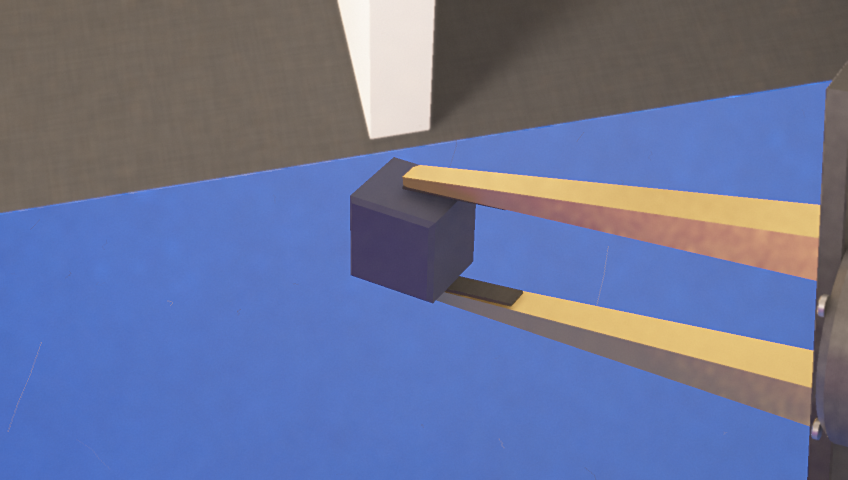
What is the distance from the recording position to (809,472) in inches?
16.53

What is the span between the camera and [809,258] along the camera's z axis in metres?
0.392

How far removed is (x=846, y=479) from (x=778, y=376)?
0.039m

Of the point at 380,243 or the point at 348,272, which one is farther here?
the point at 348,272

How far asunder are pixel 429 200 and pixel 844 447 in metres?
0.121

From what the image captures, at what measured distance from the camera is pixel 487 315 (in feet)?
1.488

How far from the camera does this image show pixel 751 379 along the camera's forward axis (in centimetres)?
41.7

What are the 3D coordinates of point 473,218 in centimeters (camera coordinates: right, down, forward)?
(1.3, -0.6, 45.9)

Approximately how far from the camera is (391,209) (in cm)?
44.3

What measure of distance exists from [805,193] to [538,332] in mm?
190

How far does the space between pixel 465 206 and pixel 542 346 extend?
12.6 centimetres

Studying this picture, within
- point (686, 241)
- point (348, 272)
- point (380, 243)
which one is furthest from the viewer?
point (348, 272)

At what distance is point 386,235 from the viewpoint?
1.464 feet

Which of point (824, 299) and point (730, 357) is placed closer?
point (824, 299)

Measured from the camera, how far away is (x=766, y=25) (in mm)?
1793

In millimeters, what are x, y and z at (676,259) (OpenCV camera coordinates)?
(86, 7, 586)

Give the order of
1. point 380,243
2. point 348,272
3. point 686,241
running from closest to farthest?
point 686,241 < point 380,243 < point 348,272

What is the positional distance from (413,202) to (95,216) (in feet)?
0.596

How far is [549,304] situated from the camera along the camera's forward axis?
449 millimetres

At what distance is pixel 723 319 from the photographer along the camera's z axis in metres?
0.574

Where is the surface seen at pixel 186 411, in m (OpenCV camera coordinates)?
(-0.076, 0.055, 0.552)

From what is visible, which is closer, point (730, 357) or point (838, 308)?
point (838, 308)

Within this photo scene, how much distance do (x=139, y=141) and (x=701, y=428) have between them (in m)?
1.214
